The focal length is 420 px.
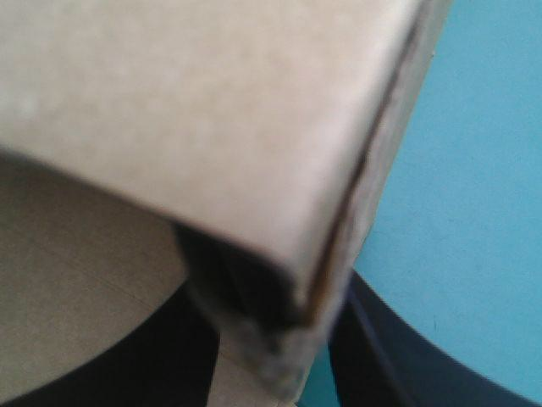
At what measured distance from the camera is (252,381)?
0.704 ft

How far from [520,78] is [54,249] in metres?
0.30

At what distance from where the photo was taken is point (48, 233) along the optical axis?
262 millimetres

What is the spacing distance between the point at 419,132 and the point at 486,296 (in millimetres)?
95

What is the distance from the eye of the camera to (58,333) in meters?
0.24

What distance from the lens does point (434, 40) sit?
10.00 inches

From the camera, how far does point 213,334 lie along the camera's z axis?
10.9cm

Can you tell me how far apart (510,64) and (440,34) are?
4.5 cm

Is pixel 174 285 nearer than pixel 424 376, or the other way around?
pixel 424 376

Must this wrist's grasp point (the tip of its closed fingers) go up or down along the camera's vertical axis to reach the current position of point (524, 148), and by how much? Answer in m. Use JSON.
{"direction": "up", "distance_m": 0.051}

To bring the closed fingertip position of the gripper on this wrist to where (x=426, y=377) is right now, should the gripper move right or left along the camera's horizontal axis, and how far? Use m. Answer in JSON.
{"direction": "right", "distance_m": 0.024}

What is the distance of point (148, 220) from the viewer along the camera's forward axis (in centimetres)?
25.6

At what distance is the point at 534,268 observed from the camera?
0.21m

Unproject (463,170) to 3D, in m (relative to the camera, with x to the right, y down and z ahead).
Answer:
(0.108, -0.007, 0.235)

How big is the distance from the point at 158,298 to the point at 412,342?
0.605 feet

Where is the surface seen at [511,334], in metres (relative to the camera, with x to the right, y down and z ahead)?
(0.116, 0.073, 0.203)

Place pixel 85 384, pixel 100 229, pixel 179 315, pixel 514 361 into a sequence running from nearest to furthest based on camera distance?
pixel 85 384
pixel 179 315
pixel 514 361
pixel 100 229

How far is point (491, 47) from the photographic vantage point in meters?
0.26

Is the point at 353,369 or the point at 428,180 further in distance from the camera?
the point at 428,180

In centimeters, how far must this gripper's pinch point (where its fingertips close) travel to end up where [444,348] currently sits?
12.7

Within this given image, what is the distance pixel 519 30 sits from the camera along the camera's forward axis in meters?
0.26

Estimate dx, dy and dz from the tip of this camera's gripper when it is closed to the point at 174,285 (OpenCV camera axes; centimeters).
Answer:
(-5.6, 2.6, 11.8)

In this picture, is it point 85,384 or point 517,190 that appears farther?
point 517,190

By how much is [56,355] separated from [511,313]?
0.24 m

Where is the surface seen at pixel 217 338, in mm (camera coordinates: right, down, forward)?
(-14, 42, 115)

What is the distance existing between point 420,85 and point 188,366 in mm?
221

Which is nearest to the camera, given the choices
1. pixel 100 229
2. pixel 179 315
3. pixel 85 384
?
pixel 85 384
